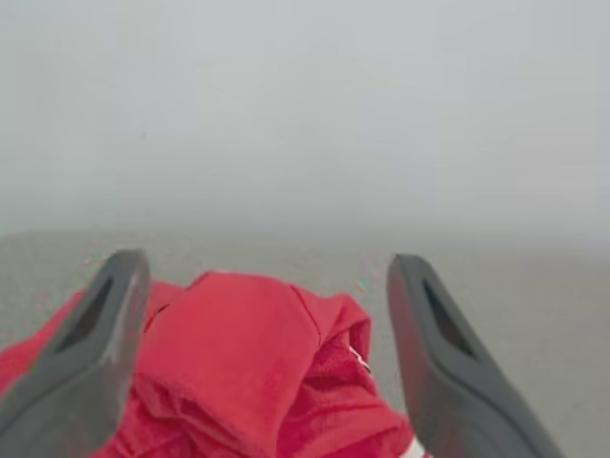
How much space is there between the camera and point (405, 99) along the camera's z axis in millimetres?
522

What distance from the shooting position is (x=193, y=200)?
576 millimetres

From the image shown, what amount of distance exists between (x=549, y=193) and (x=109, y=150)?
1.374ft

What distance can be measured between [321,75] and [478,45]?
4.97 inches

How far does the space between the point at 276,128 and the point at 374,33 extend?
0.115m

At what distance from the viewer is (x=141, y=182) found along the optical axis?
55.5 centimetres

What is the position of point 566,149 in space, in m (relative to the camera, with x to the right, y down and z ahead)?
(0.236, -0.073, 0.569)

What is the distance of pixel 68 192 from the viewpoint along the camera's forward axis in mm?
551

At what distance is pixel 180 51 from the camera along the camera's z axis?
471mm

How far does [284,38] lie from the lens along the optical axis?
1.556 ft

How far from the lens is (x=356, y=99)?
518 mm

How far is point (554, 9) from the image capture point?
1.560ft

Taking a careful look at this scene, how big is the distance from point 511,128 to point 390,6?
0.165 meters

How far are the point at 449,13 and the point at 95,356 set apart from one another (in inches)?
17.86

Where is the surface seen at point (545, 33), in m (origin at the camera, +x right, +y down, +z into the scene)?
(0.187, -0.154, 0.488)

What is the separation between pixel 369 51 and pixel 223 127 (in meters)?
0.138

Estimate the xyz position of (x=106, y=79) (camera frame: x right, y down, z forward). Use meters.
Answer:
(-0.162, -0.120, 0.480)

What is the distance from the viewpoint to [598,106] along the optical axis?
21.20 inches
